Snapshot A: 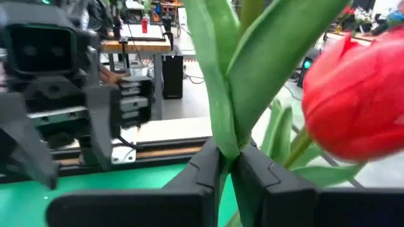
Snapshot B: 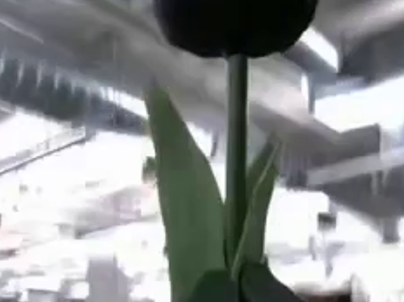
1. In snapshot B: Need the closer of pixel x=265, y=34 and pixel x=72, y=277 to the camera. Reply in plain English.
Pixel x=265, y=34, it seems.
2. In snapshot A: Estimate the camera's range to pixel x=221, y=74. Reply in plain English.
Close to 8.1 cm.
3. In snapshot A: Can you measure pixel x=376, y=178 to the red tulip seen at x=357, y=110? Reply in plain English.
Somewhere around 210.5 cm.
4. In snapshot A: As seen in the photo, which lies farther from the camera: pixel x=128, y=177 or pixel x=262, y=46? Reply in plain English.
I think pixel x=128, y=177.
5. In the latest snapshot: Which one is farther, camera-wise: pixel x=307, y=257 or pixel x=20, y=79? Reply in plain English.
Pixel x=307, y=257 is deeper.
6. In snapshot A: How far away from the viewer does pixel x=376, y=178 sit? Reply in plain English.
159.9 cm or so.
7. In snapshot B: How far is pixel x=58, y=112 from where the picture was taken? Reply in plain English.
Approximately 320.5 cm.
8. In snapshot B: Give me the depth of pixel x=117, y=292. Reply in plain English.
Pixel x=117, y=292 sits about 450.6 cm away.
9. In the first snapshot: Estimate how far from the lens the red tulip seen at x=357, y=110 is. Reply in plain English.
6.0 cm.
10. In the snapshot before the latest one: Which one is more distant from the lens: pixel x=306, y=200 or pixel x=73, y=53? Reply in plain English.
Pixel x=73, y=53 is the more distant one.
